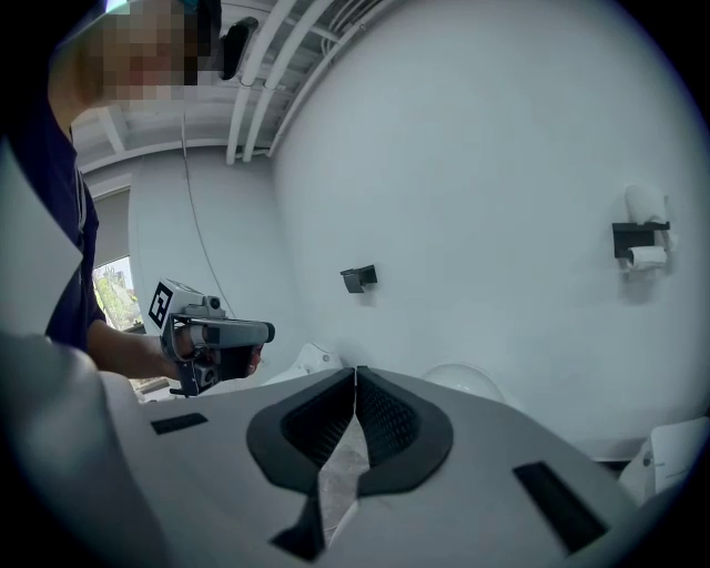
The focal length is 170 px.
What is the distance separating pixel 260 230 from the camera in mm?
1486

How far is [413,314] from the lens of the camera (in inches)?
29.74

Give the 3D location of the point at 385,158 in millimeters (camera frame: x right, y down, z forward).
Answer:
(134, -561, 632)

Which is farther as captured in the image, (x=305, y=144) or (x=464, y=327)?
(x=305, y=144)

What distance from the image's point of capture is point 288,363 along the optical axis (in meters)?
1.585

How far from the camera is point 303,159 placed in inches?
42.09

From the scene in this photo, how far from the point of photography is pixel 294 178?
4.000ft

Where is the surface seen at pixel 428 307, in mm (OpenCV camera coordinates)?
(318, 100, 684)

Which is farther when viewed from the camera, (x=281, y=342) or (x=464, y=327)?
(x=281, y=342)

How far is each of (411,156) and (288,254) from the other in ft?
4.692

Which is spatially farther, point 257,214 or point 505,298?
point 257,214

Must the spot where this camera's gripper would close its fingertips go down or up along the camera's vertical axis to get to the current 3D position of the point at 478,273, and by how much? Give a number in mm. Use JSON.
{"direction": "up", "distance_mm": 92}

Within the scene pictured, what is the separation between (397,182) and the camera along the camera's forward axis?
0.631m

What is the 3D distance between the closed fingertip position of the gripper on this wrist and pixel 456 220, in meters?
0.610

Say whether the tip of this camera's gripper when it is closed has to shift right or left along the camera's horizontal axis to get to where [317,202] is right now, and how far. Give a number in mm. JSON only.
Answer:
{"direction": "left", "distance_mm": 250}

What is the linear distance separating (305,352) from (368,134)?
142.5cm

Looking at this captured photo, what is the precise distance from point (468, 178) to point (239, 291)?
1757 millimetres

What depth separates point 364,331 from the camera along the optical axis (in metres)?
1.057

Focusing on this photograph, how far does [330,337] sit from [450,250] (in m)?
1.209

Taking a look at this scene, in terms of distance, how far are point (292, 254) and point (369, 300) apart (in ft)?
3.362

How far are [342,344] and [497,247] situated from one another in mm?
1201

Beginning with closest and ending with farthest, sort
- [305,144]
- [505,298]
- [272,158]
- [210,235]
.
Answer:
1. [505,298]
2. [305,144]
3. [210,235]
4. [272,158]

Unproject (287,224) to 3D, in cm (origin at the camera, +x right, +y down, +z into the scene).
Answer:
(-65.1, -58.2, 150.6)

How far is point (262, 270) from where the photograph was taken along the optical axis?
1.496 metres

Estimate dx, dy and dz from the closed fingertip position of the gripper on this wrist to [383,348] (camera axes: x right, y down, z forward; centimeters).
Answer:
(17.7, 33.6, 86.2)

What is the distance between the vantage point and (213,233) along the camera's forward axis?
1.215 metres

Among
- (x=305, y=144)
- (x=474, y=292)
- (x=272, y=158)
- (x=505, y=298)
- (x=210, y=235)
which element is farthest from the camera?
(x=272, y=158)
